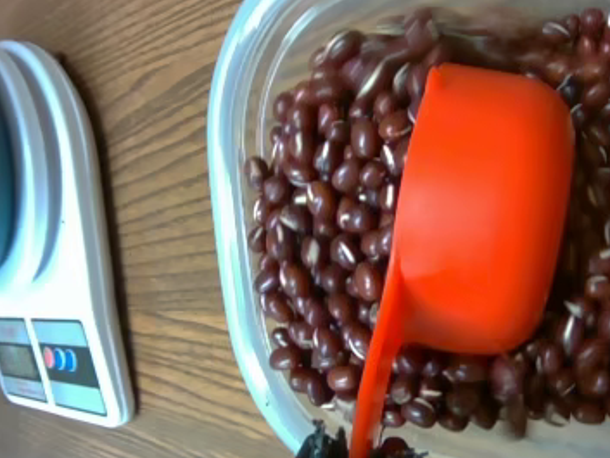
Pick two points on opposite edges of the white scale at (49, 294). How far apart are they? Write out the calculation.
Actual span ≈ 21.2 cm
Edges: (9, 42), (65, 416)
Span in the image = sqrt((65 - 9)^2 + (416 - 42)^2) = 378 px
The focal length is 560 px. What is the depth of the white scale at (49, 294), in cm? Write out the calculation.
Distance from the camera = focal length * actual span / span in the image = 560 * 21.2 / 378 = 31.4 cm
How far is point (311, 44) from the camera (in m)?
0.124
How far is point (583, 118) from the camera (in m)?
0.125
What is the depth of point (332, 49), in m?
0.122
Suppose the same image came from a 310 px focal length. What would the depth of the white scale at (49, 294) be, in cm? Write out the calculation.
Distance from the camera = focal length * actual span / span in the image = 310 * 21.2 / 378 = 17.4 cm
